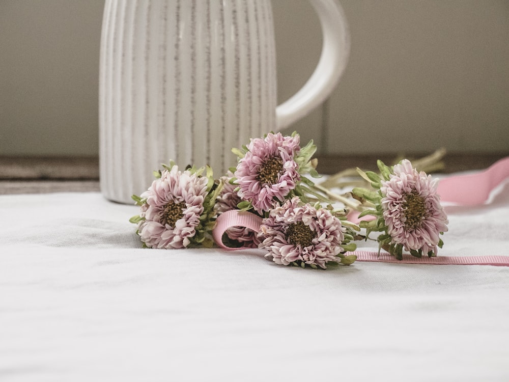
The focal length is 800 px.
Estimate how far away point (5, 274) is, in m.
0.43
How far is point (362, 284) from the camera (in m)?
0.44
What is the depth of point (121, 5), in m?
0.59
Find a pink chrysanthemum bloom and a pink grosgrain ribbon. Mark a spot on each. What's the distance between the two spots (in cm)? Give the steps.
Pink chrysanthemum bloom: at (413, 209), depth ~ 46.7 cm
Pink grosgrain ribbon: at (234, 222), depth ~ 48.8 cm
Gap across the image ~ 10.5 cm
Depth gap = 48.8 - 46.7 = 2.1 cm
Straight-line distance = sqrt(gap across the image**2 + depth gap**2) = sqrt(10.5**2 + 2.1**2) = 10.7 cm
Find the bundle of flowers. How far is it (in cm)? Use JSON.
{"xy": [290, 209], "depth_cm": 45.7}
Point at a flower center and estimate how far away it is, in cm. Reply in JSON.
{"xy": [414, 210], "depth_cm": 46.7}
